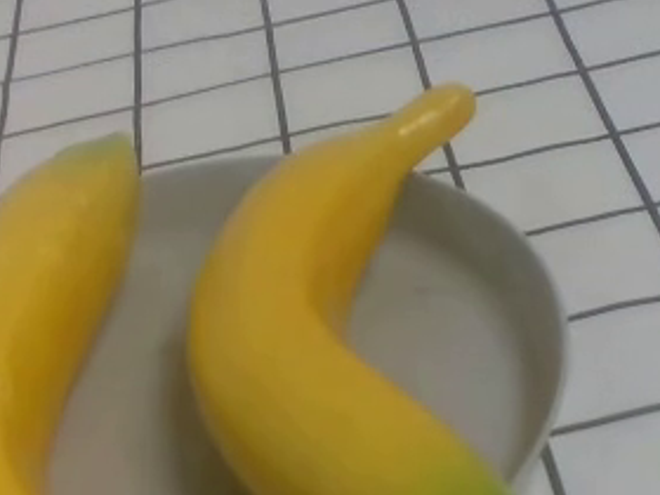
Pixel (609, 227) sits 408 mm from the camera.
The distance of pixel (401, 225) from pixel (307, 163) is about 35 mm.
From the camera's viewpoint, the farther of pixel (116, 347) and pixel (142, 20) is pixel (142, 20).
